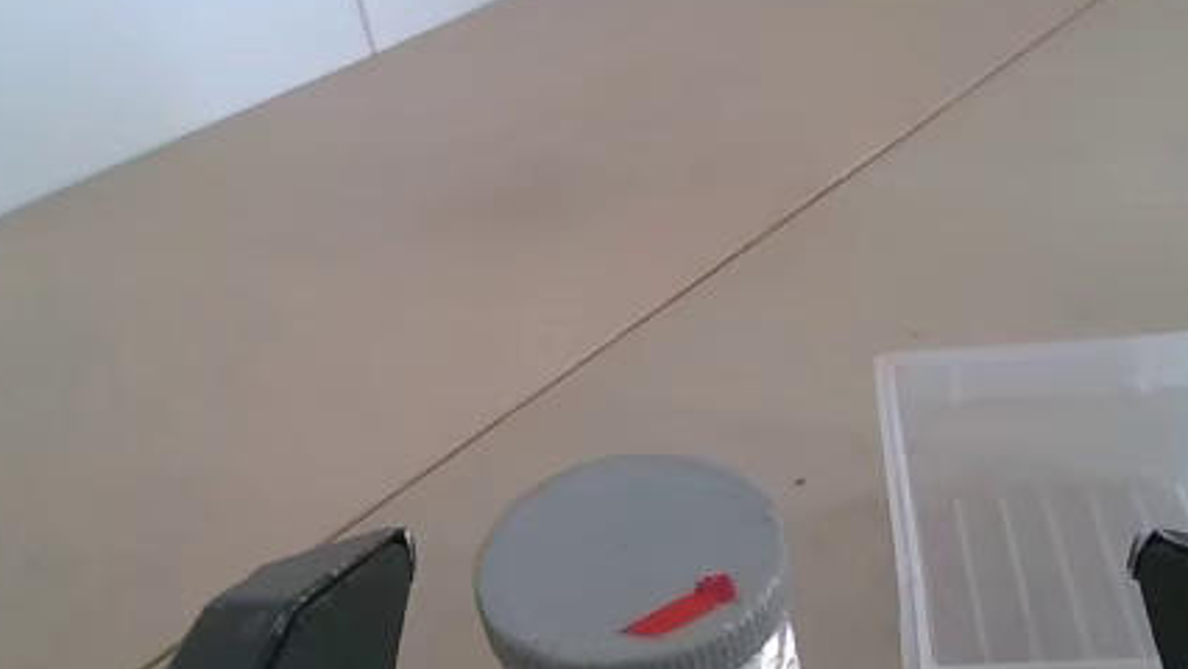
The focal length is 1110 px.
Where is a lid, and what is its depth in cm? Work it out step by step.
Location: (631, 567)
Opposite edges: (481, 579), (785, 579)
Apparent size = 785 - 481 = 304 px
True size ≈ 4.6 cm
Distance = focal length × true size / apparent size = 1110 × 4.6 / 304 = 16.8 cm
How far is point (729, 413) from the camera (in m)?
0.37
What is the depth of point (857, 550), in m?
0.32
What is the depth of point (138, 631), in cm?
32.5
